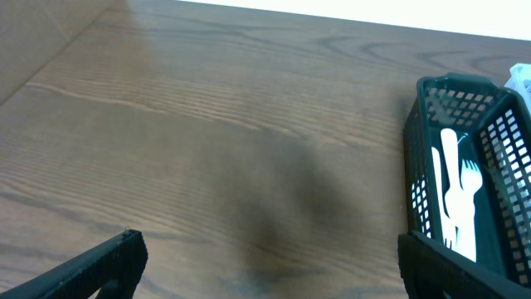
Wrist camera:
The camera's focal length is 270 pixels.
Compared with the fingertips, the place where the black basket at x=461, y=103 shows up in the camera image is higher.
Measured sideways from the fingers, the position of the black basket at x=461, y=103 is 27 cm to the right.
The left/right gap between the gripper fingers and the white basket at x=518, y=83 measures 33 cm to the right.
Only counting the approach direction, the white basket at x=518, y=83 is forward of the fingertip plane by 28 cm.
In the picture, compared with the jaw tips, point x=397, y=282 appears lower.
